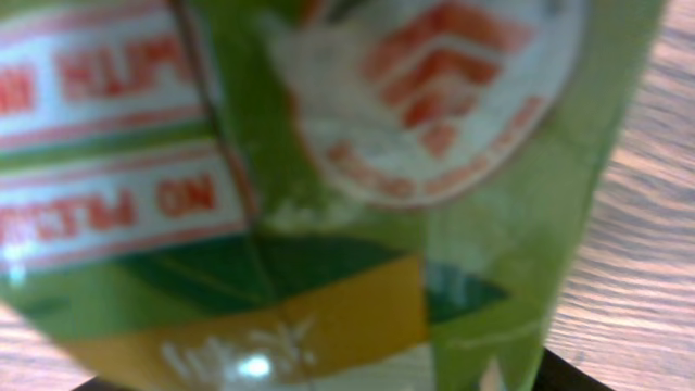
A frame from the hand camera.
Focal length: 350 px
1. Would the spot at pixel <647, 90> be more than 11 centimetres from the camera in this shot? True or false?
False.
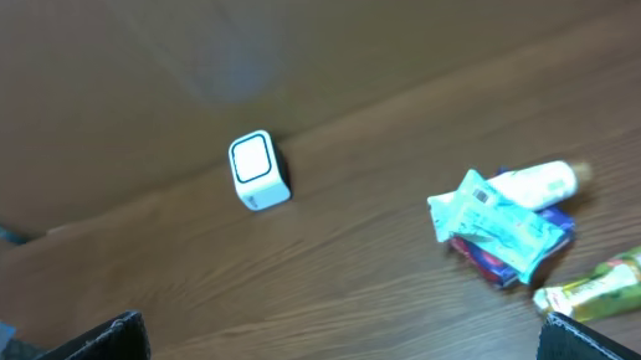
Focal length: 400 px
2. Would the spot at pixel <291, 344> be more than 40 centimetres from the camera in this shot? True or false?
True.
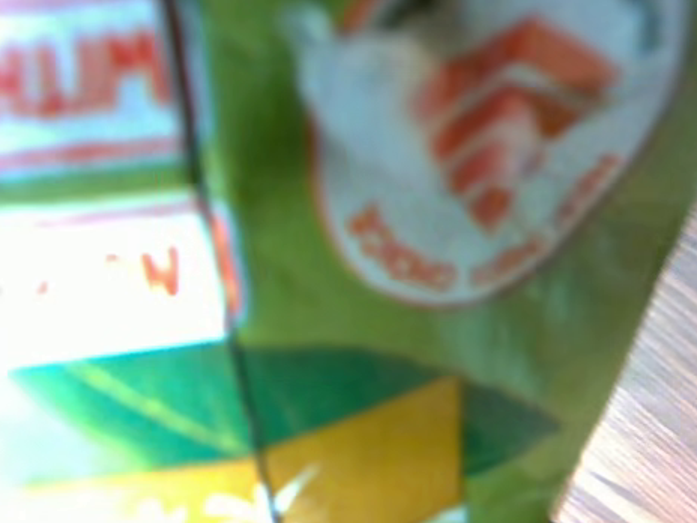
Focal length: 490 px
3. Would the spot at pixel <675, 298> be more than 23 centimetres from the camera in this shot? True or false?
False.
